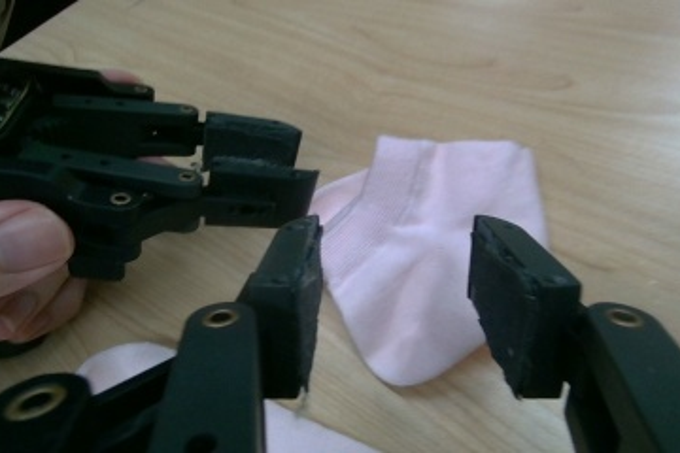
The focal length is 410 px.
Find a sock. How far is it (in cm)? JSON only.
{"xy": [395, 212], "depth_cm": 16.1}
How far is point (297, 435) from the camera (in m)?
0.141
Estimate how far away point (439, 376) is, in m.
0.143
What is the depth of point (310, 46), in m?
0.265
